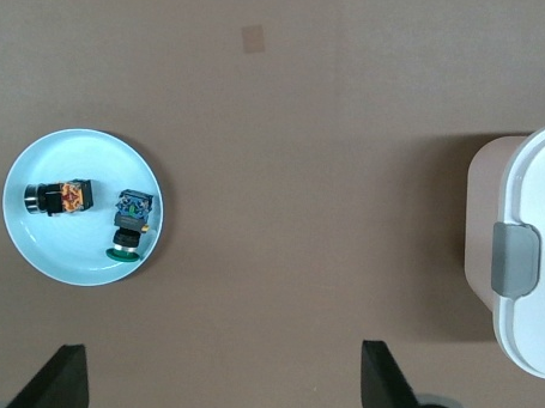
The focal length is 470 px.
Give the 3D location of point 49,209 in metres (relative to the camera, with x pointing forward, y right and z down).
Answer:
(0.511, -0.250, 0.007)

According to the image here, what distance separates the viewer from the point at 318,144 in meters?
0.534

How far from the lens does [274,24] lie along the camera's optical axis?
0.506m

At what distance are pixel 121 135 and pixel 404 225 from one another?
34.7cm

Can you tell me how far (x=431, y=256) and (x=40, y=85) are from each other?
0.500 m

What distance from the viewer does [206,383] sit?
0.593 m

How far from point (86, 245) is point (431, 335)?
0.433 meters

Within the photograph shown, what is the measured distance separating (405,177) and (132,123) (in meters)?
0.323

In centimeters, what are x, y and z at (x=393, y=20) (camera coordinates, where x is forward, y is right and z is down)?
(50.7, 13.4, -20.4)

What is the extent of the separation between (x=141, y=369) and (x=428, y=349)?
0.357m

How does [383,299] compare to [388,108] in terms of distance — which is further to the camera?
[383,299]

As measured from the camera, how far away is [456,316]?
580 millimetres

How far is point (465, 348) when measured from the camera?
589mm

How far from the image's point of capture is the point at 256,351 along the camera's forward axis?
0.585 m

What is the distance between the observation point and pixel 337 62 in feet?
1.692

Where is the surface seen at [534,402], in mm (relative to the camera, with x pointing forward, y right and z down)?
(605, 329, 249)

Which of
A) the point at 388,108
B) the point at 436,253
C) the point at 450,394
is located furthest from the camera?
the point at 450,394

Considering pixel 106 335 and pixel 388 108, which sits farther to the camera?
pixel 106 335

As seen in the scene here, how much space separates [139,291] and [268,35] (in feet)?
1.114

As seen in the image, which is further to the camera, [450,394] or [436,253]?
[450,394]

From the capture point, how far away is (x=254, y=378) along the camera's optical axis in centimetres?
59.3

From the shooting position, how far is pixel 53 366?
0.436 feet

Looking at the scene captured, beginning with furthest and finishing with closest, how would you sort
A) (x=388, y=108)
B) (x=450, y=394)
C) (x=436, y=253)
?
1. (x=450, y=394)
2. (x=436, y=253)
3. (x=388, y=108)
